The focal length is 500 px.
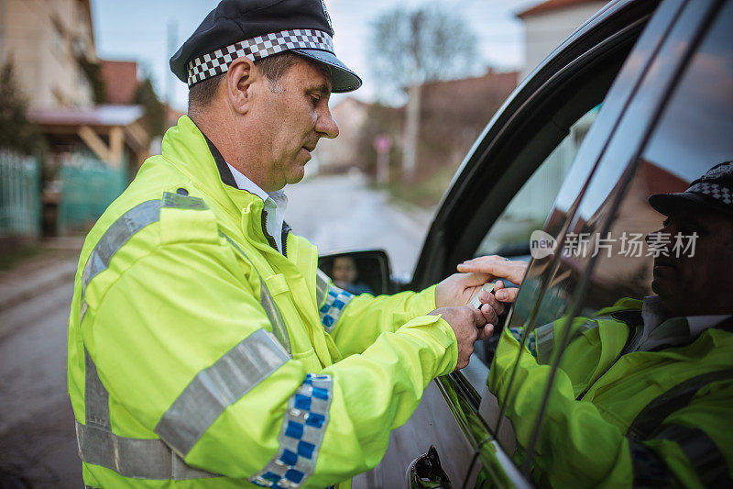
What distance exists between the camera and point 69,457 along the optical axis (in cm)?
307

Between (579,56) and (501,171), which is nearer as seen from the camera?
(579,56)

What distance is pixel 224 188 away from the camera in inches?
53.2

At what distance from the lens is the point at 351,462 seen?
1.01 metres

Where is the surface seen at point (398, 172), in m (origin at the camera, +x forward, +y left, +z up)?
(35.94, -2.29, 5.25)

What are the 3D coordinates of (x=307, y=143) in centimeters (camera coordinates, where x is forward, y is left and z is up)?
(158, 19, 32)

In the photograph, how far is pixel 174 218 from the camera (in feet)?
3.42

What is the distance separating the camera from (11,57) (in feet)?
39.1

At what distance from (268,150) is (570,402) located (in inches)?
41.6

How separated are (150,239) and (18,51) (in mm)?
22154

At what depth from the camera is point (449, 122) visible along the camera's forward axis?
87.4 ft

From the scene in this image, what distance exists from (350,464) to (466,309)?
58cm

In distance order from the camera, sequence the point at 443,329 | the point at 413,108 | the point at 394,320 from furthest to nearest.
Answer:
the point at 413,108, the point at 394,320, the point at 443,329

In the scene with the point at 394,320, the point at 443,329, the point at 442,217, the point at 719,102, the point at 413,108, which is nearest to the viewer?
the point at 719,102

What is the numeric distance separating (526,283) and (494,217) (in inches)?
36.6

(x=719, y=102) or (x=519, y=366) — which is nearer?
(x=719, y=102)

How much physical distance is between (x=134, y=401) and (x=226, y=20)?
3.38ft

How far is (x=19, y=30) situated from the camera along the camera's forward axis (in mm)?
17953

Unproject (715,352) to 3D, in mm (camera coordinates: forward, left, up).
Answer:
(959, -675, -209)

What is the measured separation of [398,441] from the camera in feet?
5.16

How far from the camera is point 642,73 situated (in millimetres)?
846

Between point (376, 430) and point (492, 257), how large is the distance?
0.85m
